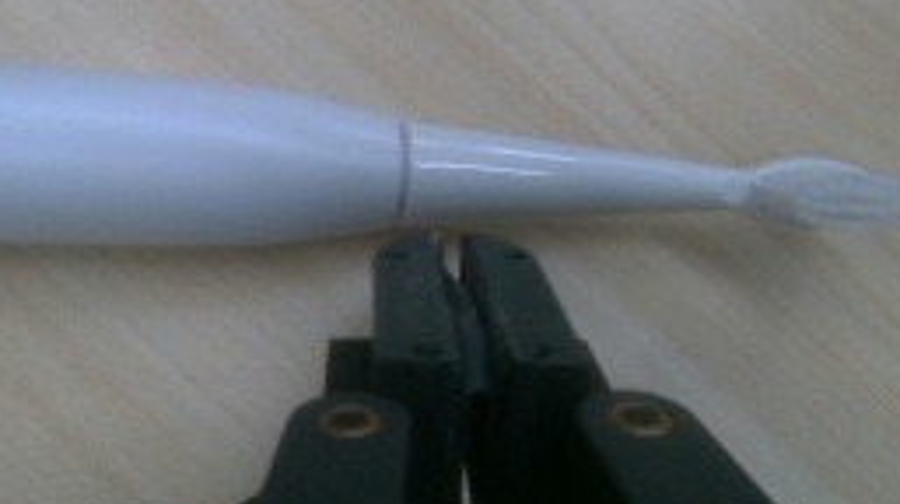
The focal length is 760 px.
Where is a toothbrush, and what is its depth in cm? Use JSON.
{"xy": [40, 148], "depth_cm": 10.5}
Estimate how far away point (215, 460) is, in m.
0.113
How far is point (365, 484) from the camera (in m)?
0.061
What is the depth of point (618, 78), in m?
0.146
